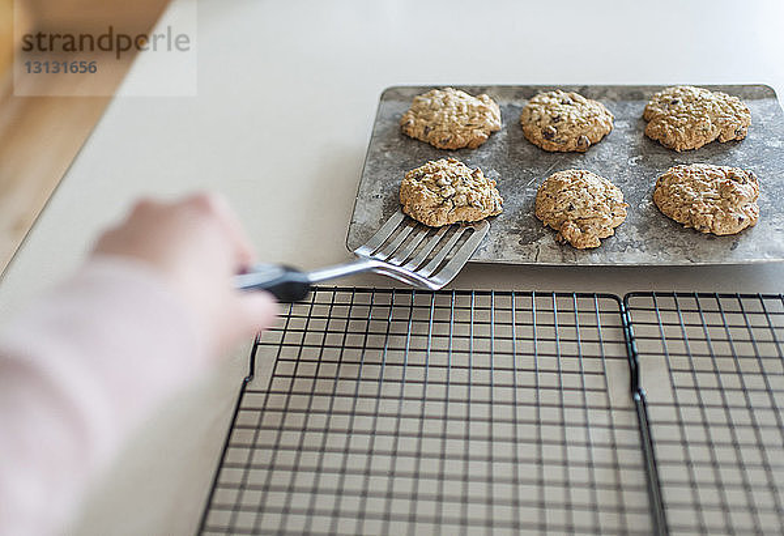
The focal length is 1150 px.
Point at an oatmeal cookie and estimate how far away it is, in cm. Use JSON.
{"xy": [695, 118], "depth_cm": 89.4}
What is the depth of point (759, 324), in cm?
75.7
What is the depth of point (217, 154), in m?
0.991
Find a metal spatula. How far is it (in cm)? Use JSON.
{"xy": [384, 259], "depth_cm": 79.9}
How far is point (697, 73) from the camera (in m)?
1.046
